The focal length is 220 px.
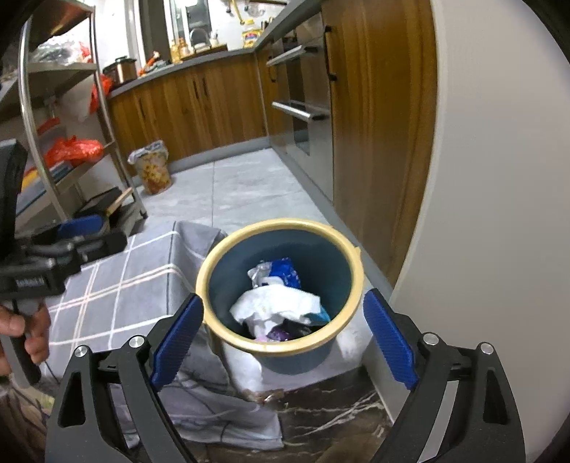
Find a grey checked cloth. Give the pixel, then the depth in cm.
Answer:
[138,278], 39.6 cm

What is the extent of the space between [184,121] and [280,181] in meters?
0.86

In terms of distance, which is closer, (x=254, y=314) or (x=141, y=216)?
(x=254, y=314)

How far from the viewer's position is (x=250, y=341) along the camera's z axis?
249 millimetres

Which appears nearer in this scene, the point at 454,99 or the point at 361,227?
the point at 454,99

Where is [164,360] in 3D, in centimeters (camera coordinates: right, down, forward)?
(-4.7, 4.9, 6.7)

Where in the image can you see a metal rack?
(47,103)

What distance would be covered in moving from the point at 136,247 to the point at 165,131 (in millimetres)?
1211

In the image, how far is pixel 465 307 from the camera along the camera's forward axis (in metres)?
0.14

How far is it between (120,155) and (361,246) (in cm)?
112.3

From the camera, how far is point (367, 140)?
1.375 feet

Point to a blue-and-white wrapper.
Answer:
(284, 274)

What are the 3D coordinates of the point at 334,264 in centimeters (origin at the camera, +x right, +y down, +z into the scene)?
(8.9, 6.0, 39.6)

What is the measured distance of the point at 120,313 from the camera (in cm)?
32.6

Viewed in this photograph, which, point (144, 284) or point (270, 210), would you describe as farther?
point (270, 210)

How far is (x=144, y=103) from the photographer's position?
1.13 m

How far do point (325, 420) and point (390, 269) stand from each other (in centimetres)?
36.4

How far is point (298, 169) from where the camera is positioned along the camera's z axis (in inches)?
41.42

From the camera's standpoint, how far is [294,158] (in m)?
1.04

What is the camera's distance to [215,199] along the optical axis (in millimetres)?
1101
